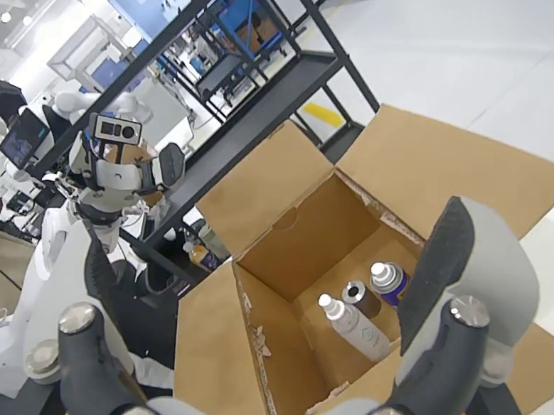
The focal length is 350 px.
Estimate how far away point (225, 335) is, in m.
0.44
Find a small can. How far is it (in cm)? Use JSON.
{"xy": [389, 278], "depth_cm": 41.1}
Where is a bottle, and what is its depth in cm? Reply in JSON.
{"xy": [348, 322], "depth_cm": 40.6}
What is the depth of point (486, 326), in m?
0.07
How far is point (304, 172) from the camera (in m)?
0.56
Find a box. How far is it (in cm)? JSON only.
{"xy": [304, 225], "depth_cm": 57.9}
